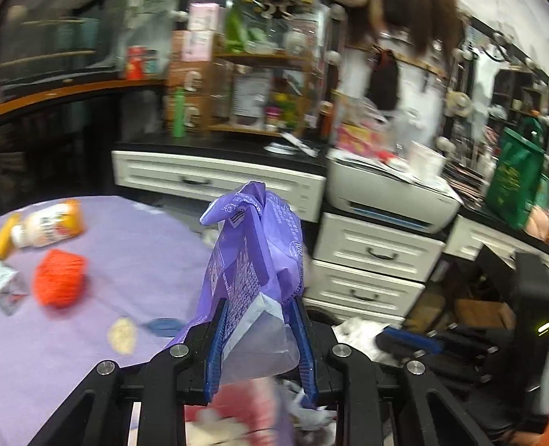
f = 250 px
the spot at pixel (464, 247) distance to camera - 68 cm
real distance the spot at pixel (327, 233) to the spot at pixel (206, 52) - 85 cm
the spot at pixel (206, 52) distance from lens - 81 cm
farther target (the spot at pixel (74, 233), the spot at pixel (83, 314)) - the spot at pixel (74, 233)
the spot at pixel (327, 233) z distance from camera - 76 cm
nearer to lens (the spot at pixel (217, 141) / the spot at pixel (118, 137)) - the spot at pixel (217, 141)
